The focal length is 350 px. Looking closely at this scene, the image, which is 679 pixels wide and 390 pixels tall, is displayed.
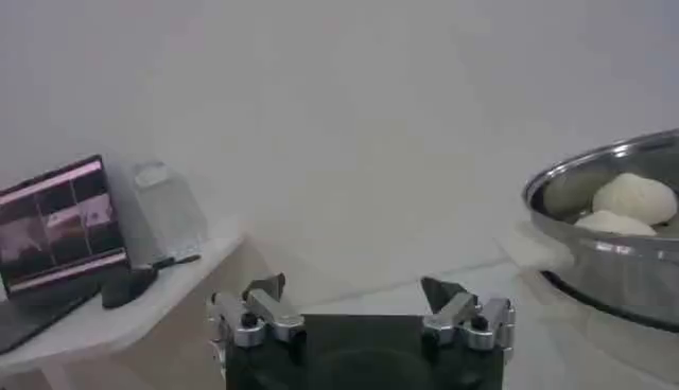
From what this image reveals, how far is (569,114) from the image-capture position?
1.981 ft

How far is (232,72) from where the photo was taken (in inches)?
27.09

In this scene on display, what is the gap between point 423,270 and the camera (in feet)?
2.361

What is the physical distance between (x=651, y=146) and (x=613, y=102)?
21.1cm

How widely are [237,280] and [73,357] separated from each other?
369 mm

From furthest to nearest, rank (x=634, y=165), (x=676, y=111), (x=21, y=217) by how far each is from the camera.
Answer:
(x=21, y=217)
(x=676, y=111)
(x=634, y=165)

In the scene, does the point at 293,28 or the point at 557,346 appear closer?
the point at 557,346

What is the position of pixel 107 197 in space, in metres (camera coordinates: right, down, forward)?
(-0.501, 0.005, 0.759)

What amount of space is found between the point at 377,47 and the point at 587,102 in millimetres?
373

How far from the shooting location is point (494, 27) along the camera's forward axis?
59.2 cm

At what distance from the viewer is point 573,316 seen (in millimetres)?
323

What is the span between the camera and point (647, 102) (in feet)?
1.868

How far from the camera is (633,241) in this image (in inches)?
9.53

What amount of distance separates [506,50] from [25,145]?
3.425 ft

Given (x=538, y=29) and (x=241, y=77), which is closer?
(x=538, y=29)

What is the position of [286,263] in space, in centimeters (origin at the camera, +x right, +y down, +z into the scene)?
(-11.0, 15.0, 77.0)

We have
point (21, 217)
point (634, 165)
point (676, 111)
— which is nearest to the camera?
point (634, 165)

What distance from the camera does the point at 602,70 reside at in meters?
0.575

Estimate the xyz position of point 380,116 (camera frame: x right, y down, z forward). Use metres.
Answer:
(0.082, -0.150, 0.662)

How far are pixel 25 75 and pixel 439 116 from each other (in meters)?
0.885

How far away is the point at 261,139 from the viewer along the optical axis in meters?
0.712

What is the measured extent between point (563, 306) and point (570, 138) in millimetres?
406
